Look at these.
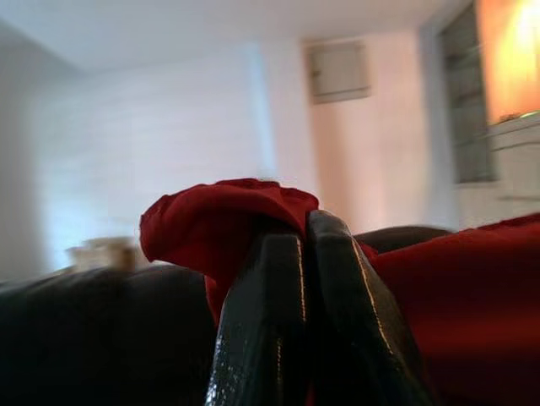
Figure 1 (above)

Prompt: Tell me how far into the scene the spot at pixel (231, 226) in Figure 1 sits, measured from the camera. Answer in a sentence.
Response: It's about 9.1 cm away.

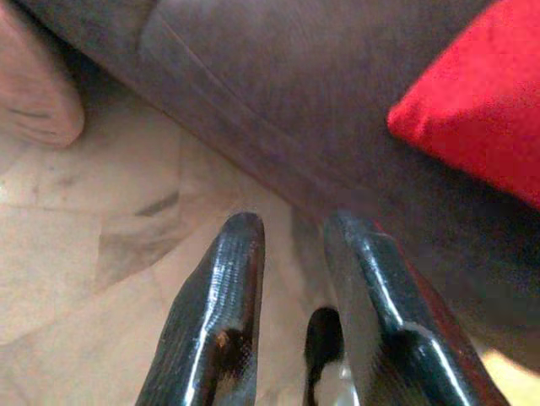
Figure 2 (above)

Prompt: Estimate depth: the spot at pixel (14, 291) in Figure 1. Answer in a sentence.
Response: It's about 73.1 cm away.

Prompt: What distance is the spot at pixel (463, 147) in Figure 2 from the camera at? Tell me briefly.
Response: 23.7 cm.

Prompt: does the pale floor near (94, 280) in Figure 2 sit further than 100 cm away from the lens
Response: no

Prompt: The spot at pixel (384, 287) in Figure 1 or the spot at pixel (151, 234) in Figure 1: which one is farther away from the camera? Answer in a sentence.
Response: It would be the spot at pixel (151, 234) in Figure 1.

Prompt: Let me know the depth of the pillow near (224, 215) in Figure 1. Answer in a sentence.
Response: The pillow near (224, 215) in Figure 1 sits about 8.9 cm away.

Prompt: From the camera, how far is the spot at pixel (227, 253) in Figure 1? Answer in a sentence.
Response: The camera is 9.4 cm from the spot at pixel (227, 253) in Figure 1.

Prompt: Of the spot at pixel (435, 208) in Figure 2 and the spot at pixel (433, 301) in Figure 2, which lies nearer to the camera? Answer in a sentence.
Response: Pretty sure it's the spot at pixel (433, 301) in Figure 2.

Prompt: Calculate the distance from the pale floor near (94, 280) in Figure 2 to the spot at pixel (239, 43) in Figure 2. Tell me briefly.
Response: ~55.0 cm

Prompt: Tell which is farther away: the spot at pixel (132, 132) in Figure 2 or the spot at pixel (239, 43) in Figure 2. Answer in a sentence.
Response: The spot at pixel (132, 132) in Figure 2 is further away.

